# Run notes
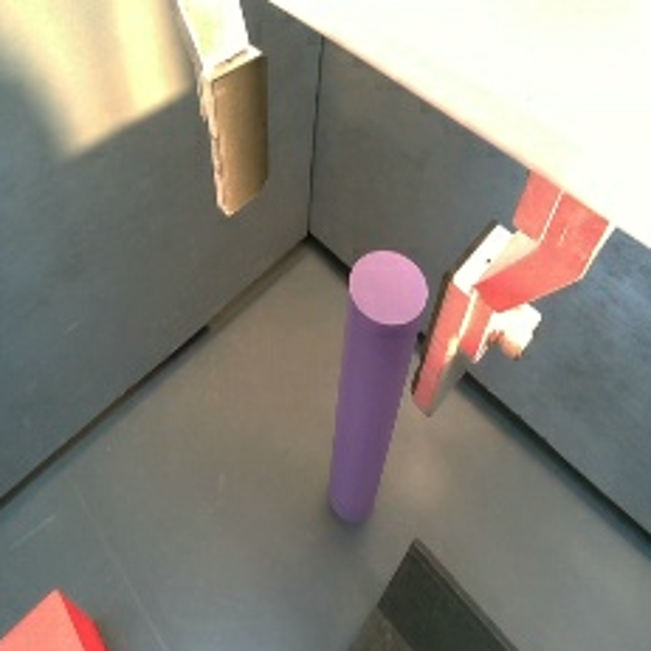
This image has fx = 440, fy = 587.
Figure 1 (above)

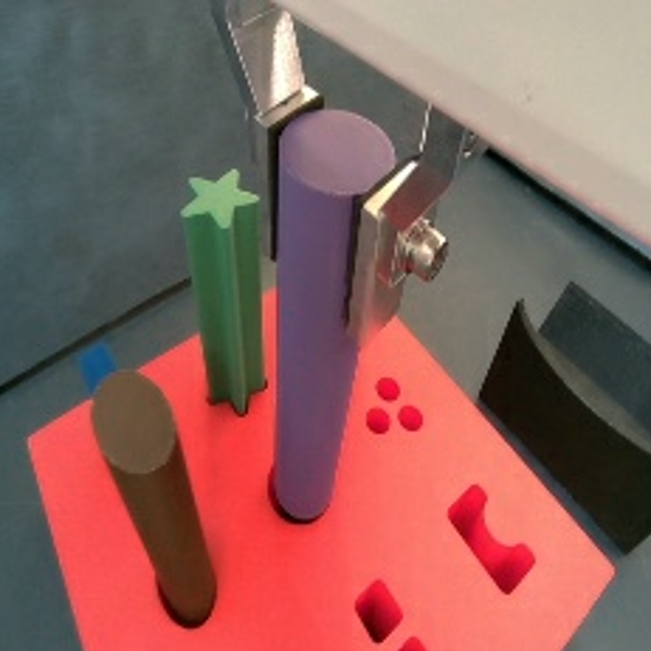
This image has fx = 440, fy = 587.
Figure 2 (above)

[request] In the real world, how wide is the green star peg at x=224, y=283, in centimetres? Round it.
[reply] 3cm.
